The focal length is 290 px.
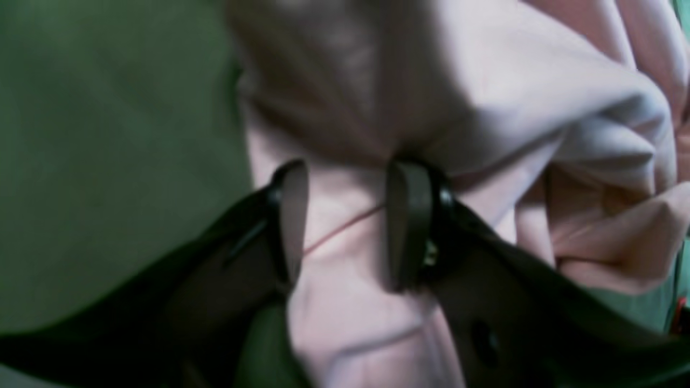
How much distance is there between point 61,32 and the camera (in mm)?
78

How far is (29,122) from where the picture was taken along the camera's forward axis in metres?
0.077

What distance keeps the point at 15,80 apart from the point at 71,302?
6.3 cm

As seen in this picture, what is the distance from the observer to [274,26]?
94mm

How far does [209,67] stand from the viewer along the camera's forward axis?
9.7 centimetres

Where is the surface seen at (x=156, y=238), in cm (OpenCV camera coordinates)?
(-6.2, 1.3, 9.3)

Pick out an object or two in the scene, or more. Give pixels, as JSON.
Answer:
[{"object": "shirt", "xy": [431, 81]}]

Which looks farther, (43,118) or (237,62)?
(237,62)

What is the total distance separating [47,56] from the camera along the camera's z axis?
78 mm

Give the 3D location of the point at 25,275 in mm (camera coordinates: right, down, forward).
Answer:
(-91, 22, 80)

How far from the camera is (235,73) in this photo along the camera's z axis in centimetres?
10.1

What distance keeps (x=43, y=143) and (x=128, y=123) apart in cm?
2.1

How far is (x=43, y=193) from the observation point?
0.081m

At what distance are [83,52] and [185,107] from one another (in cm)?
2.8

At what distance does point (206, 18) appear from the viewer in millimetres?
95

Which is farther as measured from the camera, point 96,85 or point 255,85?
point 255,85

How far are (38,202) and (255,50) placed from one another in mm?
78
